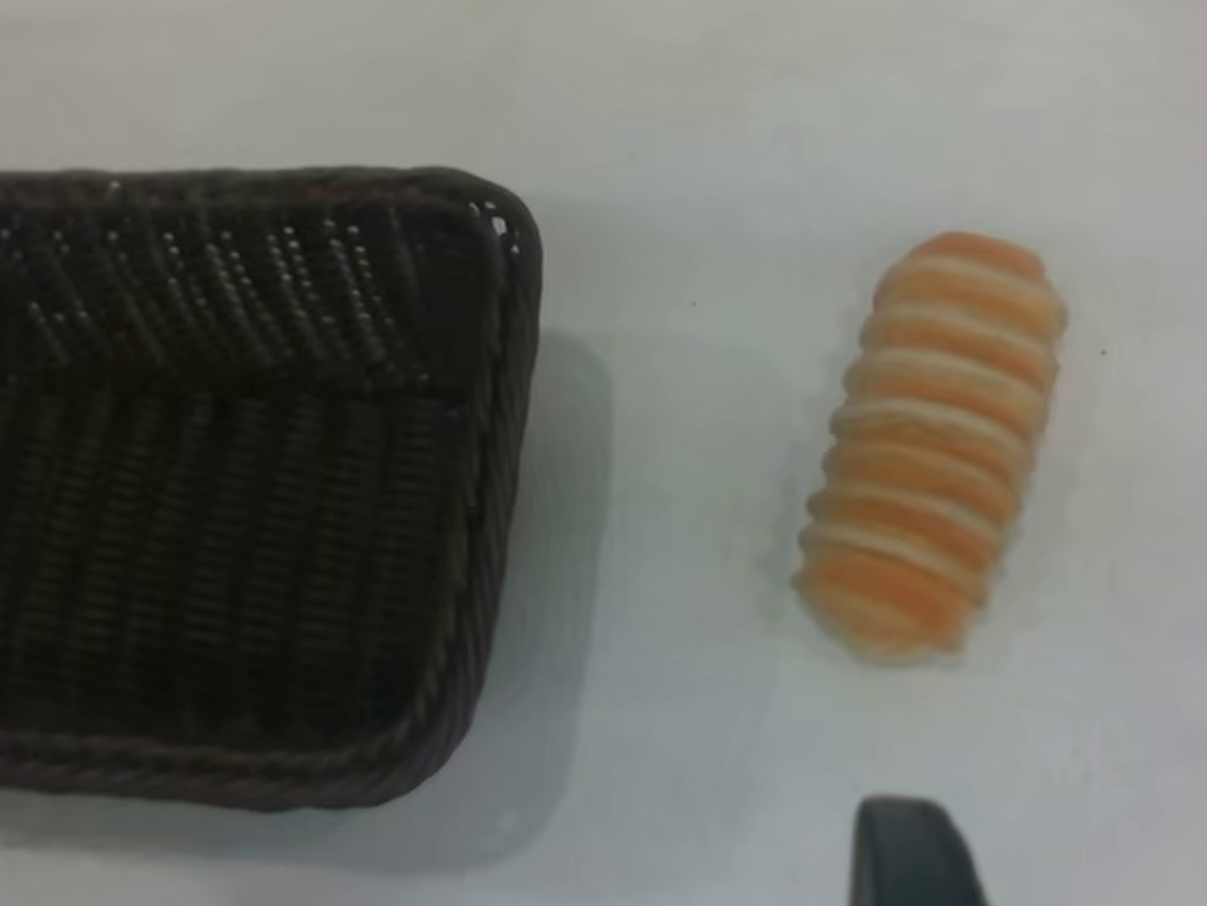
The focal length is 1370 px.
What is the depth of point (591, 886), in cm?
42.3
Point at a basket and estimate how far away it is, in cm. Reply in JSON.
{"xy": [502, 432], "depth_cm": 38.1}
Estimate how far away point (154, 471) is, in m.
0.497
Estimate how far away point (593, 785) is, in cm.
43.6
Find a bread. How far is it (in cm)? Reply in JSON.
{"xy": [932, 475], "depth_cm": 40.9}
